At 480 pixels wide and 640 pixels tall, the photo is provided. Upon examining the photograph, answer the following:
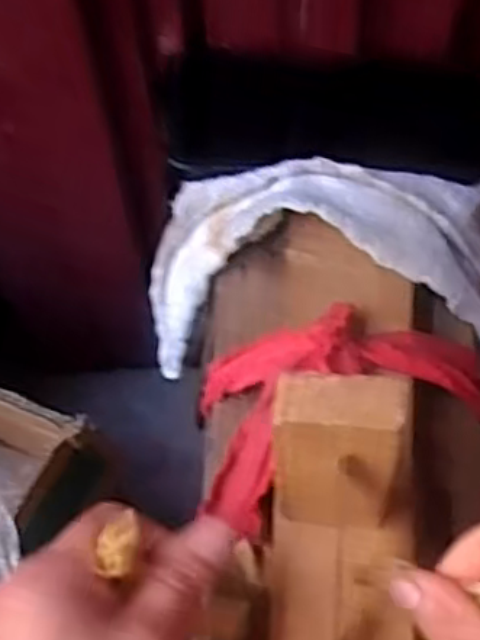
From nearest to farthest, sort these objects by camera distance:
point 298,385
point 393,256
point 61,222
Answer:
1. point 298,385
2. point 393,256
3. point 61,222

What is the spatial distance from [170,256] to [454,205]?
0.144 m

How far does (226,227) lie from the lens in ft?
1.469

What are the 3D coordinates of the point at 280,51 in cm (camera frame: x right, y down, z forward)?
(2.3, -13.9, 51.6)

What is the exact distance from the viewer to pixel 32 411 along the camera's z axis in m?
0.511

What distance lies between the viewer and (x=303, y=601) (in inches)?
14.31

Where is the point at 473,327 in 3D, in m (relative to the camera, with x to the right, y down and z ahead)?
(0.114, 0.004, 0.446)

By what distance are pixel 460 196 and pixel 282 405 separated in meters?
0.204

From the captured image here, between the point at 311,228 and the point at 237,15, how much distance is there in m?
0.129

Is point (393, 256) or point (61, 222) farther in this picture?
point (61, 222)

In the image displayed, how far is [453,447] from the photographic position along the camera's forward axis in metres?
0.413

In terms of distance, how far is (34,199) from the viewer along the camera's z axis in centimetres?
62.1

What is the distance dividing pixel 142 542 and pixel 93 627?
4.6cm

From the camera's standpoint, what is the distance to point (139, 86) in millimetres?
538

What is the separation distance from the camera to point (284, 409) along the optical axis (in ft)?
0.990

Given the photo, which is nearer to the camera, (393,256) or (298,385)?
(298,385)

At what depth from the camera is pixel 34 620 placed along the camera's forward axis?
289mm

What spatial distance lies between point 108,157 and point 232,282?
0.520 feet

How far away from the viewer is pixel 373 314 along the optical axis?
42.8 cm

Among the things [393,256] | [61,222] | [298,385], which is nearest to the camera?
[298,385]

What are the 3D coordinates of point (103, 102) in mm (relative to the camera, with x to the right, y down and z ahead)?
(-73, -116, 541)

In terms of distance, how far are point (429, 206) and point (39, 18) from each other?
21.3 centimetres
